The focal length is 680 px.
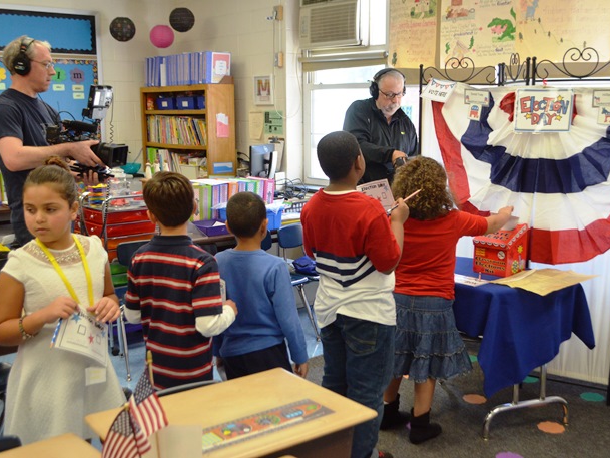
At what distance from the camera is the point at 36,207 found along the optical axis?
1951 millimetres

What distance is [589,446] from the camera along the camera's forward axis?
2979 mm

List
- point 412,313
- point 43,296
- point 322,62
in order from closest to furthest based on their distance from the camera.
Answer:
1. point 43,296
2. point 412,313
3. point 322,62

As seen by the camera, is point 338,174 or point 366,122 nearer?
point 338,174

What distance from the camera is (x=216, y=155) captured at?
20.1 feet

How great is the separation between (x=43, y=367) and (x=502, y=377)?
1939 mm

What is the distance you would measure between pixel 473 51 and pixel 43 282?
2855mm

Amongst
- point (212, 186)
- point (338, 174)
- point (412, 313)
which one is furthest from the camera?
point (212, 186)

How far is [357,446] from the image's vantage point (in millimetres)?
2512

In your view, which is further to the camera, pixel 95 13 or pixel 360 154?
pixel 95 13

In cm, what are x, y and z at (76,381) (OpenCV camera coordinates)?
(-67, 45, 198)

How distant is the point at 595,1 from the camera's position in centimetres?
336

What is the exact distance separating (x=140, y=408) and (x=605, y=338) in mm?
2988

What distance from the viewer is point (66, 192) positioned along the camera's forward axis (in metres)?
2.00

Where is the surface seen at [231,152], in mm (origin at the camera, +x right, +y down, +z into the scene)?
(-677, -705, 6263)

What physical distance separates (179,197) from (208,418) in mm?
761

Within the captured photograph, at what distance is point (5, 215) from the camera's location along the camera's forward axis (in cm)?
510

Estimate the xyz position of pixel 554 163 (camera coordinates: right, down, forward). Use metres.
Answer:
(1.22, -0.32, 3.33)

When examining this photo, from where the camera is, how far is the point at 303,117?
592cm

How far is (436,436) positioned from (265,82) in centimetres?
374

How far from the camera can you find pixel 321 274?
264 cm

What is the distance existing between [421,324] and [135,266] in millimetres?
1306

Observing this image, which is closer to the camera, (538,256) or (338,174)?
(338,174)
